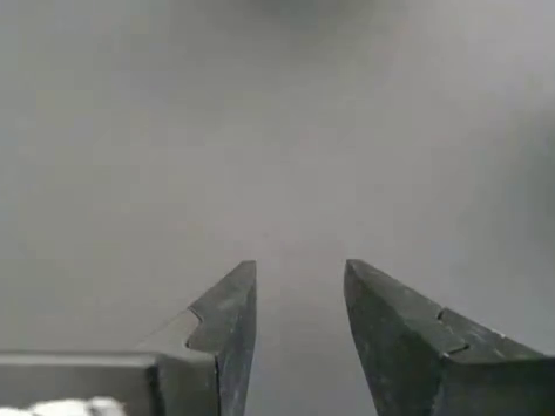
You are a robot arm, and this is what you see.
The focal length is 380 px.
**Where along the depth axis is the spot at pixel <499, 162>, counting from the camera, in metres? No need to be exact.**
Approx. 0.23 m

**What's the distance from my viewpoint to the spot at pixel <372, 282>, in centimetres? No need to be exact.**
Approx. 9 cm

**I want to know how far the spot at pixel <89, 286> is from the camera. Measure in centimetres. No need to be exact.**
Approx. 21 cm

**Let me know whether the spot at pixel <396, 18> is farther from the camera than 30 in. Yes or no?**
No

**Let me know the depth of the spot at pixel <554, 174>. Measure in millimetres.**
Approx. 228 mm

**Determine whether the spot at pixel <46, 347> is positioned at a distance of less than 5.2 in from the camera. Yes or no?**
No

